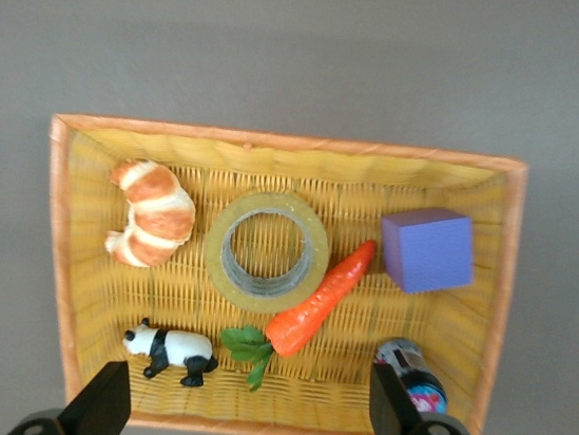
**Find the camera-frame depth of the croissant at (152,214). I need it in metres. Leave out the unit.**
0.352

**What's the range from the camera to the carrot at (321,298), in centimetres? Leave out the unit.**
39.1

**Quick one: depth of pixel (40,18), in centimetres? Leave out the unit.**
37.3

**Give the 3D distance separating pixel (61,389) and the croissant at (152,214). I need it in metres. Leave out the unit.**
0.252

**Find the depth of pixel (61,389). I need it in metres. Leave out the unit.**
0.438

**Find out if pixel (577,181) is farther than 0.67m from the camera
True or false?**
False

